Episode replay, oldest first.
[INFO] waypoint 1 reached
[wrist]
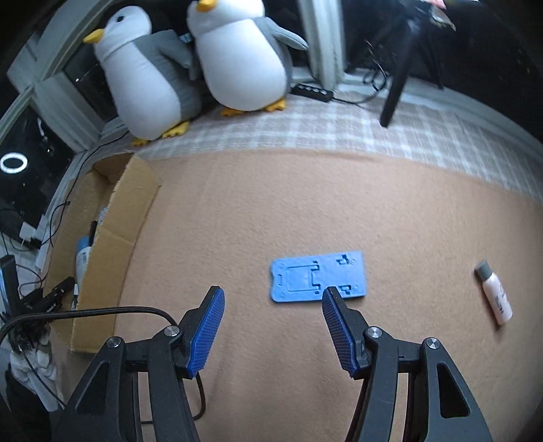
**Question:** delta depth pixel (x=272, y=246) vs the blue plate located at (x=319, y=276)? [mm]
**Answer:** 25 millimetres, approximately.

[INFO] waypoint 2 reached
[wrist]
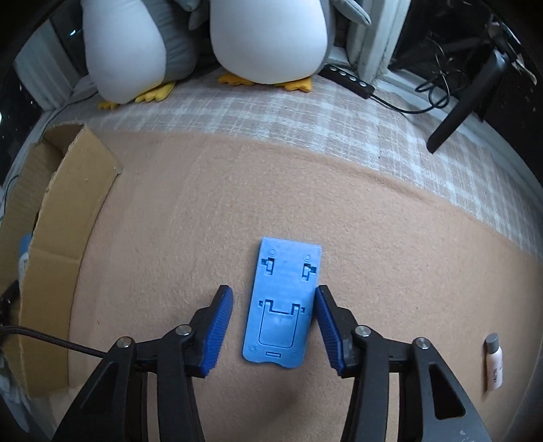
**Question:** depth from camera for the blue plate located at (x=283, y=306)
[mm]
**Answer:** Looks like 116 millimetres.

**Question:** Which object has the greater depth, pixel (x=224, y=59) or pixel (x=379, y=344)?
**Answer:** My answer is pixel (x=224, y=59).

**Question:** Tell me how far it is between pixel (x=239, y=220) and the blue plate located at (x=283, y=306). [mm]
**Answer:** Estimated: 63 millimetres.

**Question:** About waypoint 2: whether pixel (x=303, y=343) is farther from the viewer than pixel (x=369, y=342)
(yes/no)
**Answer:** Yes.

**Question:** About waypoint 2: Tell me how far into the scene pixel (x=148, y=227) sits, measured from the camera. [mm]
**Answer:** Roughly 139 millimetres from the viewpoint.

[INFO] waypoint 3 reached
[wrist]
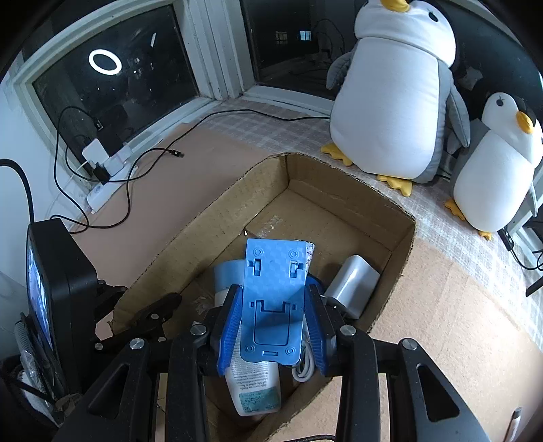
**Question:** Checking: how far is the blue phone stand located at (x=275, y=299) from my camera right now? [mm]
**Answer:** Roughly 114 millimetres.

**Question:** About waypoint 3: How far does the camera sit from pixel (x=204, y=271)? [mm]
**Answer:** Roughly 223 millimetres.

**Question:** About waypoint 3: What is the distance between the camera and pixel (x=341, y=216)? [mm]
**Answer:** Close to 233 millimetres.

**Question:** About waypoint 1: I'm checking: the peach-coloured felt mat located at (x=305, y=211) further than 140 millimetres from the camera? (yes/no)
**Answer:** Yes.

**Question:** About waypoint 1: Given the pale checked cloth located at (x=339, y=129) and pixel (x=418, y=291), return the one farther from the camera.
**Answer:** It's the pale checked cloth located at (x=339, y=129).

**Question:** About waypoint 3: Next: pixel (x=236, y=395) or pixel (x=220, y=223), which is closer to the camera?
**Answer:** That's pixel (x=236, y=395).

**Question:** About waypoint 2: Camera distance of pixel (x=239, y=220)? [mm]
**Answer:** About 139 millimetres from the camera.

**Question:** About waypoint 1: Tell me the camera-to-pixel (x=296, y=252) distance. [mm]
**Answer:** The camera is 182 millimetres from pixel (x=296, y=252).

